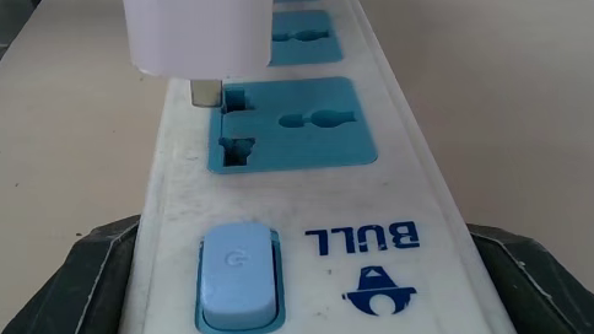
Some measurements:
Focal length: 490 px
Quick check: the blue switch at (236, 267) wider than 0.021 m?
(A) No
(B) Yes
(A)
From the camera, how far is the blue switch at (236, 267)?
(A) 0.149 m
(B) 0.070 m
(B)
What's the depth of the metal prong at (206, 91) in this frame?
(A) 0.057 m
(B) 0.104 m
(B)
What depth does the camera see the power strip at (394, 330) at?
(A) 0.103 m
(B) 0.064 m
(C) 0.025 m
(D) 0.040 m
(B)
